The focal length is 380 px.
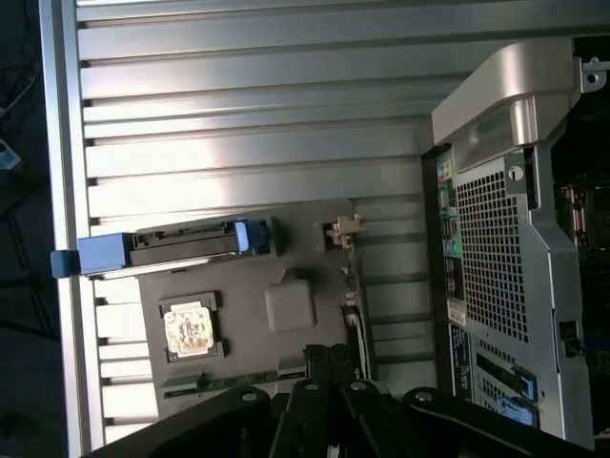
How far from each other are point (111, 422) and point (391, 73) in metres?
0.447

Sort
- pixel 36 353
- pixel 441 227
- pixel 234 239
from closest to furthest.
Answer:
pixel 234 239, pixel 441 227, pixel 36 353

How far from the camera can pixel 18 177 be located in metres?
1.173

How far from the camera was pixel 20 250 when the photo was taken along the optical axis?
45.76 inches

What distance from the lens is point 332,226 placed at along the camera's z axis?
32.7 centimetres

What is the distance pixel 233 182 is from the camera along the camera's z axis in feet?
1.219

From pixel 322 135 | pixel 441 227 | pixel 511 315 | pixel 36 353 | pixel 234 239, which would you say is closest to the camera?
pixel 234 239

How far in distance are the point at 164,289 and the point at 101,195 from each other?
4.49 inches

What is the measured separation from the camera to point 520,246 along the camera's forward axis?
23.0 centimetres

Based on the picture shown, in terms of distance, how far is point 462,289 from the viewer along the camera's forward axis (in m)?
0.319

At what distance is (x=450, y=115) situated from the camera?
0.926ft

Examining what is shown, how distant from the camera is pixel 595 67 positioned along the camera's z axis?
0.686 ft

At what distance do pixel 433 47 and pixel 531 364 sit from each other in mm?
305

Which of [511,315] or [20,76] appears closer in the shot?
[511,315]

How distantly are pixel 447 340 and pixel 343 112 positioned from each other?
244 millimetres

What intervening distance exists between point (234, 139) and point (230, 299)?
6.17 inches

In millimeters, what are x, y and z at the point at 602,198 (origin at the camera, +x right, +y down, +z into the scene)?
(287, -33, 356)

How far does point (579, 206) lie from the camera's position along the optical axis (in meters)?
0.355

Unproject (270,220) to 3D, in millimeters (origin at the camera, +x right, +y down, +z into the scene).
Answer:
(-29, -11, 328)

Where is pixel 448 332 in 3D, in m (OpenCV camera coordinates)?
(0.137, 0.094, 0.354)

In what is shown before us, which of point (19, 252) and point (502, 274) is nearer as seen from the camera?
point (502, 274)

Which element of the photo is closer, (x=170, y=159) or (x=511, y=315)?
(x=511, y=315)

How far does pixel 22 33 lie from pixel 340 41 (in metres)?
1.334
